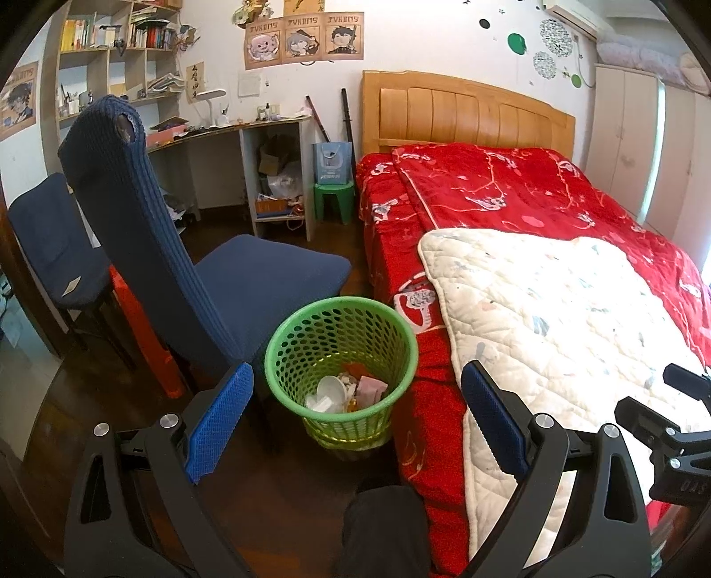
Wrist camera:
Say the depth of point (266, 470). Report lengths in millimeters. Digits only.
644
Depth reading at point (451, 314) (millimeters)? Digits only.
438
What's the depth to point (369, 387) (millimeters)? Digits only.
547
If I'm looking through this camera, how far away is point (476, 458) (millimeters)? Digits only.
259
